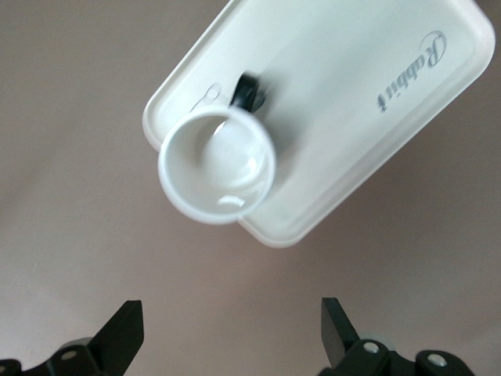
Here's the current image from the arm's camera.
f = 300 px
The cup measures 4 inches across.
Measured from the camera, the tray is 12 inches away.
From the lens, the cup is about 13 inches away.
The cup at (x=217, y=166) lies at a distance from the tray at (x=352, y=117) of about 6 inches.
